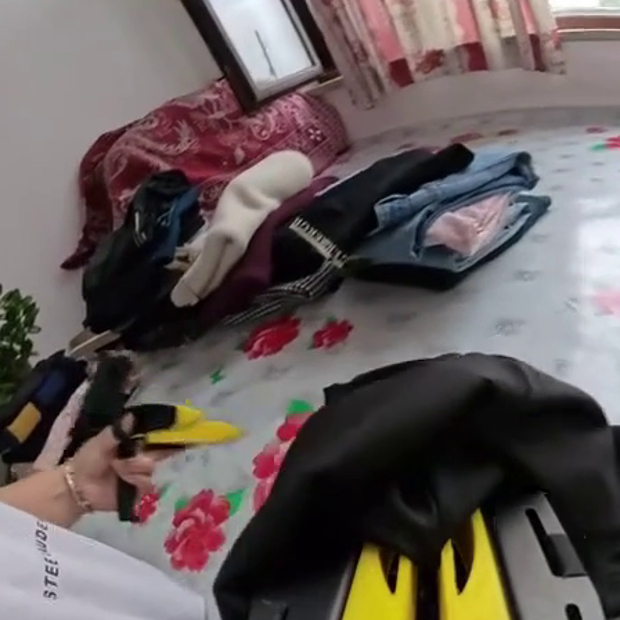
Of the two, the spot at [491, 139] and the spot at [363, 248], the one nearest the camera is the spot at [363, 248].
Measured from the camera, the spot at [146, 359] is 112 cm away.
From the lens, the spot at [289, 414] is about 61 cm away.
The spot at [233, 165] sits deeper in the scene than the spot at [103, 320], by 65 cm.
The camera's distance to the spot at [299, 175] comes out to 94 cm.
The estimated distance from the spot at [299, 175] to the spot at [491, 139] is 88 cm.
